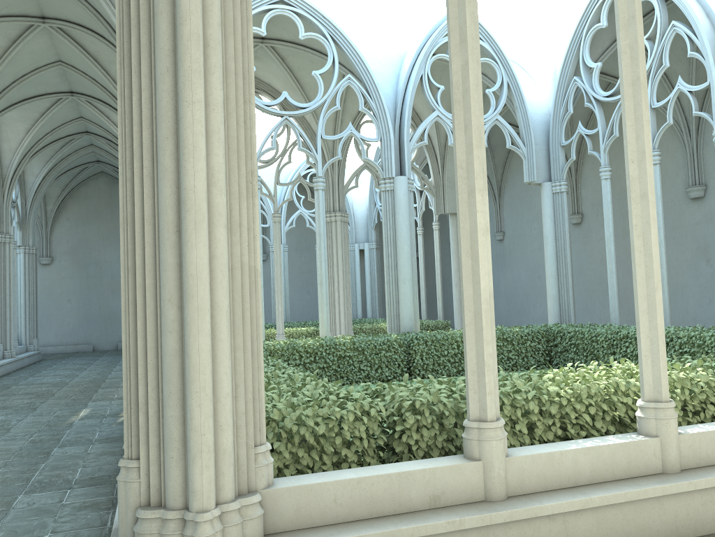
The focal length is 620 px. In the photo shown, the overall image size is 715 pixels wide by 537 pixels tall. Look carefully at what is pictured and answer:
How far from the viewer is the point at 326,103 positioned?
12.4 m

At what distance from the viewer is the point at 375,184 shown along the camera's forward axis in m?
17.7

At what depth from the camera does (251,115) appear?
336 centimetres

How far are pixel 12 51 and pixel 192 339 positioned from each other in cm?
1356

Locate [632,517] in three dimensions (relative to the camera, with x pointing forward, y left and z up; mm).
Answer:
(3690, -1641, -1479)

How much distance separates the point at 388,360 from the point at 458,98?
8.08 metres

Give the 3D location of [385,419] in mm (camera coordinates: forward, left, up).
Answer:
(4189, -187, -1023)

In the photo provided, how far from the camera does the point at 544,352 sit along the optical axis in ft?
40.8

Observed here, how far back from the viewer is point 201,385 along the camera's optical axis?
2.91 meters

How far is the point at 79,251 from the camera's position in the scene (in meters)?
26.8

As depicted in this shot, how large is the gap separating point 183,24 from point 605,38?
12669mm

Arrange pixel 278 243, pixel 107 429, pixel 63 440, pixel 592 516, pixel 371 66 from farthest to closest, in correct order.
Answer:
1. pixel 278 243
2. pixel 371 66
3. pixel 107 429
4. pixel 63 440
5. pixel 592 516

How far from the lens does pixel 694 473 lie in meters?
3.95

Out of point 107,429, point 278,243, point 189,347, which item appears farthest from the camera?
point 278,243

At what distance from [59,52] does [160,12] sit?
1366cm

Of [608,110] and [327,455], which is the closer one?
[327,455]

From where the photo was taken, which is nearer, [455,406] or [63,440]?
[455,406]

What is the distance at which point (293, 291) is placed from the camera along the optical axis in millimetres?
29525

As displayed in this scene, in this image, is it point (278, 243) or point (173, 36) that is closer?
point (173, 36)

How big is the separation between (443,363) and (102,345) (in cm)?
1970

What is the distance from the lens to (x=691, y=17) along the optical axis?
10.2 m

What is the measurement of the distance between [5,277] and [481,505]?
18.8 meters

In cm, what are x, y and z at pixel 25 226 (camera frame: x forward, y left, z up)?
(2183, 1170, 149)
